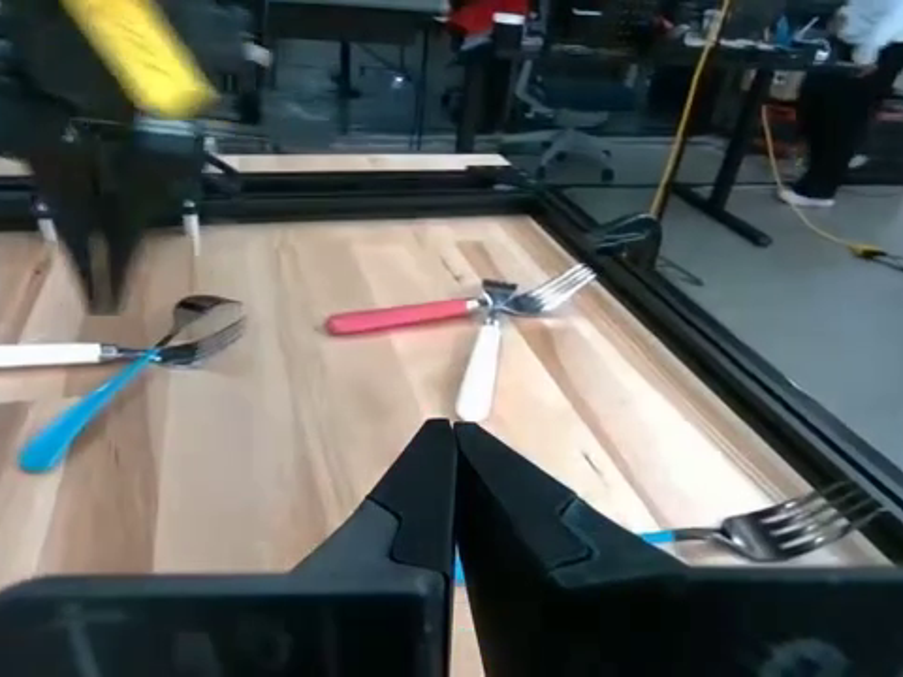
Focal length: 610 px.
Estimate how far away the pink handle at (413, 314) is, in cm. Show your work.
Physical size ≈ 10.4 cm
Endpoints: (326, 326), (475, 307)
Size in the image = √((475 − 326)² + (326 − 307)²) = 150 px
Depth = focal length × physical size / size in the image = 610 × 10.4 / 150 = 42.3 cm
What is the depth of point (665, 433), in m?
0.34
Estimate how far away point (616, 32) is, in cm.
208.5
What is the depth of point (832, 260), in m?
2.80
